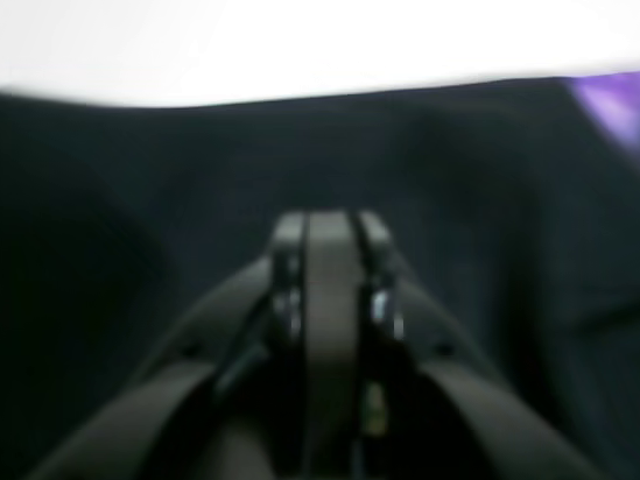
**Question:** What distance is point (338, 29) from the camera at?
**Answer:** about 8.6 inches

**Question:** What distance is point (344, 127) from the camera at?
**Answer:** about 8.3 inches

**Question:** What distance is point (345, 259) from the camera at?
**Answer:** about 4.2 inches

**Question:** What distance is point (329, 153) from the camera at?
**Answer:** about 8.2 inches

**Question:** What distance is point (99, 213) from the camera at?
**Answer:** about 7.5 inches

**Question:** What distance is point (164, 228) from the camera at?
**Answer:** about 7.6 inches

